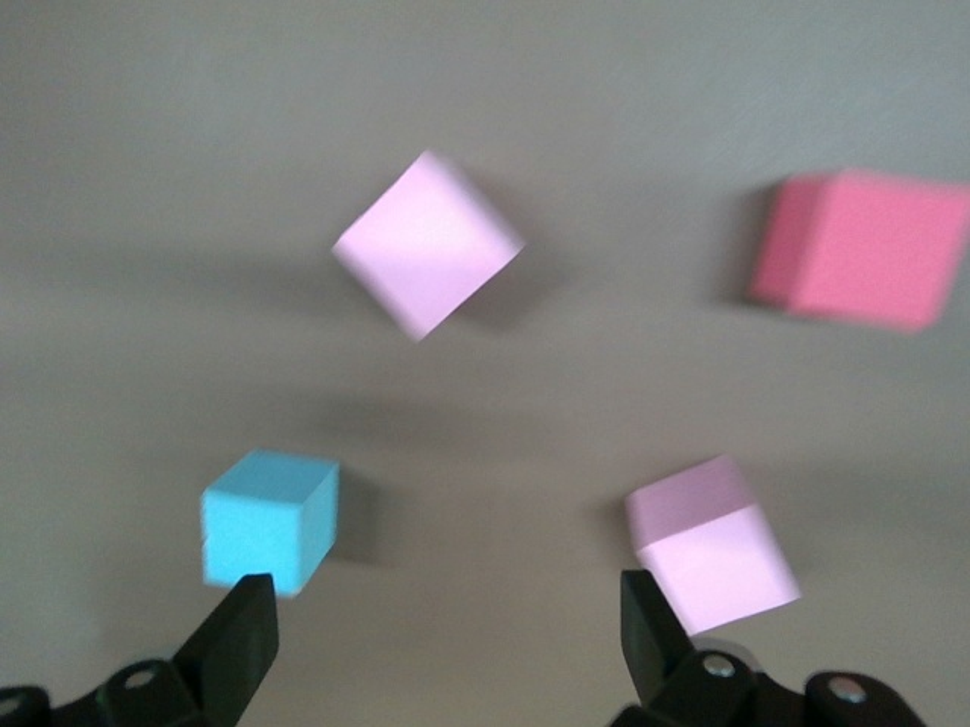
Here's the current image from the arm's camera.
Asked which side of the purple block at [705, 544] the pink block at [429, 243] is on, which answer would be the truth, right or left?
Left
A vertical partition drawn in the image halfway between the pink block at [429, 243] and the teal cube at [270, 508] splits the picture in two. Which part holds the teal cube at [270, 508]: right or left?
Left
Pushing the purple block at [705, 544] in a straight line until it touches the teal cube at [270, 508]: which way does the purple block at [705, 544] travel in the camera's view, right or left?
Left
